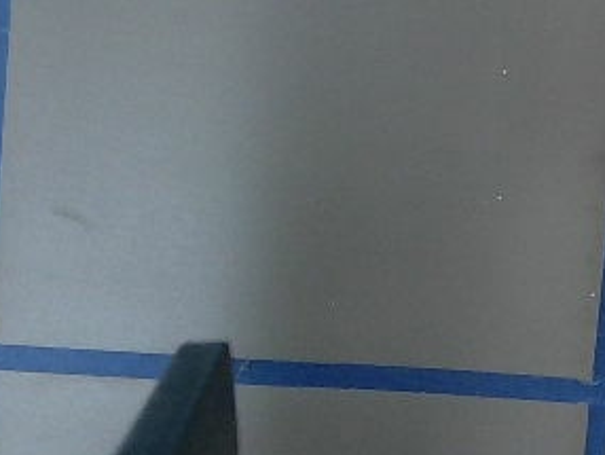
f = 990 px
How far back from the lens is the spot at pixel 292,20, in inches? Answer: 14.5
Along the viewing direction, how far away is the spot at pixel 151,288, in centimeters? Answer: 38.7
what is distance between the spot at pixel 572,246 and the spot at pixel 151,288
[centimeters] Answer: 16.0
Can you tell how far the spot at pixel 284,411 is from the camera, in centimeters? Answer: 39.1
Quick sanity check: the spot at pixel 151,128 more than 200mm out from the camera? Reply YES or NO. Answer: YES
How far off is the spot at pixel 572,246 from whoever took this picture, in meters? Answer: 0.373
